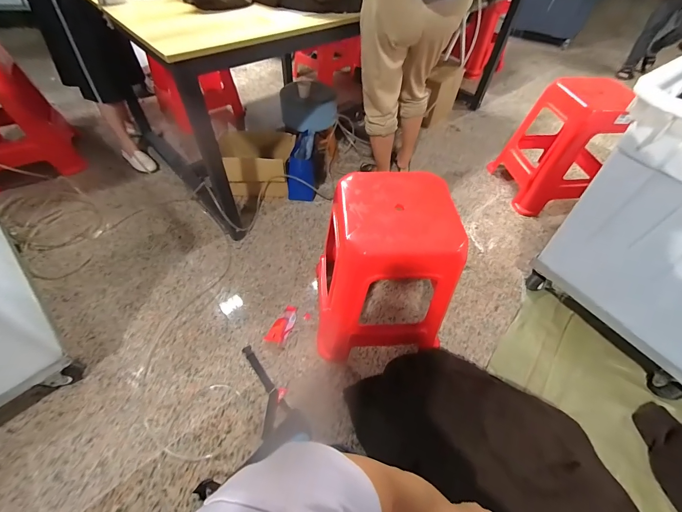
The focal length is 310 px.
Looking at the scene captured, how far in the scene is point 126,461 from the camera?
857mm

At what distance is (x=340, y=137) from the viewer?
1.875 meters

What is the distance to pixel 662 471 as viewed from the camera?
2.872 ft

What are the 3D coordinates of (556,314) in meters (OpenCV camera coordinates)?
(0.843, 0.230, 1.197)

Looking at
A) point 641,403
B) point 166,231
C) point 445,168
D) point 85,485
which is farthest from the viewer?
point 445,168

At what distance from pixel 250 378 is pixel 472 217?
128.9 cm

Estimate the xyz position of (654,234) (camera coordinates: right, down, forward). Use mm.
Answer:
(819, -55, 798)

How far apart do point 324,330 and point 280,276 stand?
342 millimetres

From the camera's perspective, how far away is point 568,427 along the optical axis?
0.825 m

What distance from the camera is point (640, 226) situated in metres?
0.820

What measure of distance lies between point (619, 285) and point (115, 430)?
1.570 meters

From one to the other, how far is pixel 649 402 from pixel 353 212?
3.852ft

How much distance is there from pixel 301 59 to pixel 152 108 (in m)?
1.190

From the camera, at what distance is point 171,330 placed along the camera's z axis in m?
1.099

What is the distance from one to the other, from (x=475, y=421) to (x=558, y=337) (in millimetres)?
637

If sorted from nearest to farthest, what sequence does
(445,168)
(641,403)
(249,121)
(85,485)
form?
(85,485) → (641,403) → (445,168) → (249,121)

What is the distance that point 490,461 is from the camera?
706 millimetres

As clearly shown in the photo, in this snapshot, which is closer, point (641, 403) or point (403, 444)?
point (403, 444)

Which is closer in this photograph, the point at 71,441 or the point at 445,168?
the point at 71,441

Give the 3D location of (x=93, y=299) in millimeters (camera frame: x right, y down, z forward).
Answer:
(-942, 166, 1164)

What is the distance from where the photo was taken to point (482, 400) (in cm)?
78.8

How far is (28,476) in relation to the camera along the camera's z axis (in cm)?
83.9

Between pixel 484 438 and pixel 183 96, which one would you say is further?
pixel 183 96
